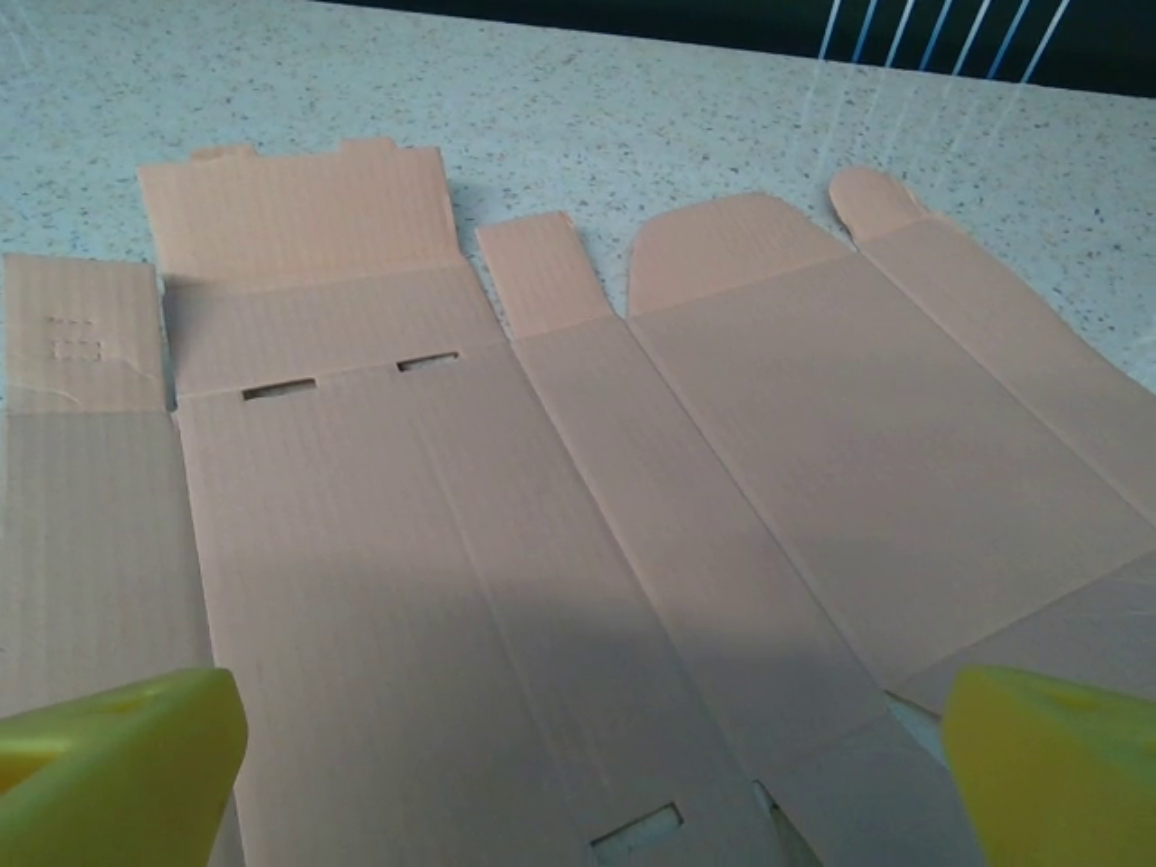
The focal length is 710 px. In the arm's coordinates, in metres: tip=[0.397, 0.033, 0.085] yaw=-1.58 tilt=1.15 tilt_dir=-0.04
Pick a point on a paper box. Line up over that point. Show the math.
Paper box: at (634, 506)
Spot straight below the gripper: (572, 822)
Offset right in the image ≈ 0.017 m
Offset up in the image ≈ 0.080 m
Image right, in the arm's axes = (cos(yaw), sin(yaw)) = (cos(-1.58), sin(-1.58)) = (-0.009, -1.000)
Image up, in the arm's axes = (-sin(yaw), cos(yaw)) = (1.000, -0.009)
Move = offset right × image right + offset up × image up = 0.017 × (-0.009, -1.000) + 0.080 × (1.000, -0.009) = (0.080, -0.018) m
New position = tip + move = (0.397, 0.033) + (0.080, -0.018) = (0.477, 0.015) m
Distance to move = √(0.080² + (-0.018)²) = 0.082 m
Lined up before moving (within 0.02 m)? 0.082 ≥ 0.02, so no
